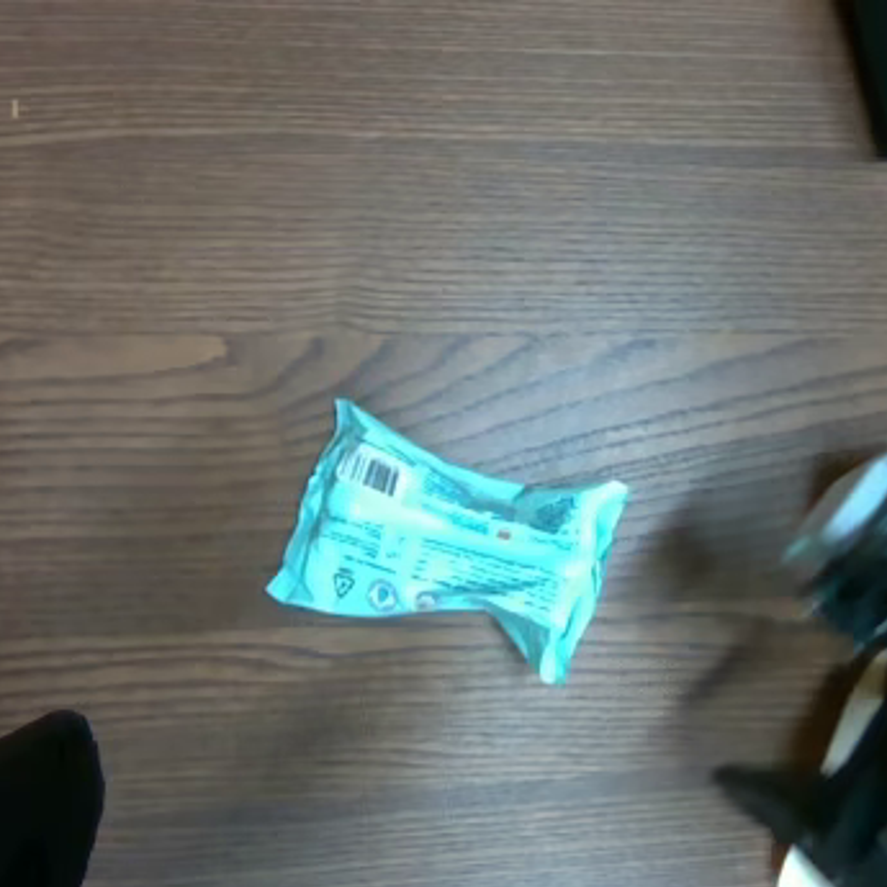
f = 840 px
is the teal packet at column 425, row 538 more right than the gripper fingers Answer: No.
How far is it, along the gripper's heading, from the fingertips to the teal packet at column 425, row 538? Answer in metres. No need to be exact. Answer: Approx. 0.21 m.
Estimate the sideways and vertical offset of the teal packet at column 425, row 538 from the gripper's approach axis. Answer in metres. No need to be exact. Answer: 0.04 m left, then 0.10 m down.
